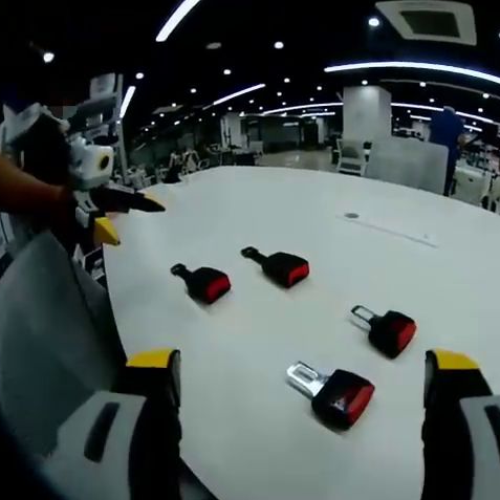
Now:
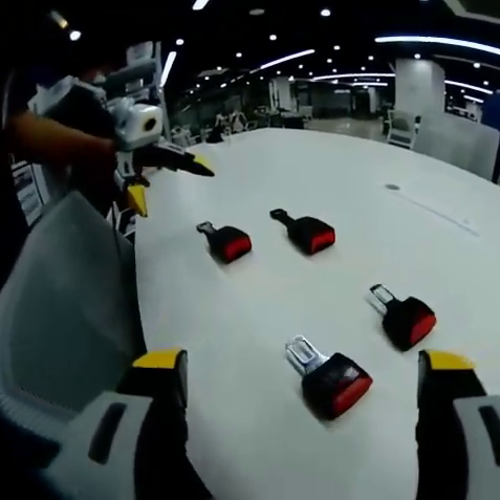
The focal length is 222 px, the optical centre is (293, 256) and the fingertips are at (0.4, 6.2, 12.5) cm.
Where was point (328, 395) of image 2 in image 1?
[339, 408]
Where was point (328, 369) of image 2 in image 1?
[334, 385]
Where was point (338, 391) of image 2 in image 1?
[347, 403]
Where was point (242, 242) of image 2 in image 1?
[221, 282]
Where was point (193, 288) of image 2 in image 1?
[179, 330]
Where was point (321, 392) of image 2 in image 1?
[332, 407]
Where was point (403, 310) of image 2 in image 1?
[385, 324]
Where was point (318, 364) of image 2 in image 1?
[322, 382]
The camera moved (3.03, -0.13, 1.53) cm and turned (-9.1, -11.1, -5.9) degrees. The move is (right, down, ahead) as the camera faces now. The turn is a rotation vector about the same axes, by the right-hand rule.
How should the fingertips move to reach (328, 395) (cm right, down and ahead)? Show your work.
Match in image 1: (339, 408)
Lens distortion: large, but it mostly cancels out here
Without the rotation = (339, 408) rotated by (9.1, 11.1, 5.9) degrees = (366, 373)
Shift in x = 366 − 328 = 38 px
Pixels from centre = 366 − 293 = 73 px
Depth = (focal length × move right − pixels from centre × move ahead) / shift = (222 × 3.03 − 73 × 1.53) / 38 = (672.66 − 111.69) / 38 = 560.97 / 38 = 14.8 cm
Right of the camera ≈ 2.7 cm
Down from the camera ≈ 10.9 cm
Offset = (right, down, depth) − fingertips = (2.7, 10.9, 14.8) − (0.4, 6.2, 12.5) = (2.3, 4.7, 2.3) cm
Between the fingers? no
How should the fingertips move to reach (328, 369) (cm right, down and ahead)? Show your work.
Match in image 1: (334, 385)
Lens distortion: large, but it mostly cancels out here
Without the rotation = (334, 385) rotated by (9.1, 11.1, 5.9) degrees = (364, 352)
Shift in x = 364 − 328 = 36 px
Pixels from centre = 364 − 293 = 71 px
Depth = (focal length × move right − pixels from centre × move ahead) / shift = (222 × 3.03 − 71 × 1.53) / 36 = (672.66 − 108.63) / 36 = 564.03 / 36 = 15.7 cm
Right of the camera ≈ 2.8 cm
Down from the camera ≈ 8.9 cm
Offset = (right, down, depth) − fingertips = (2.8, 8.9, 15.7) − (0.4, 6.2, 12.5) = (2.4, 2.7, 3.2) cm
Between the fingers? no
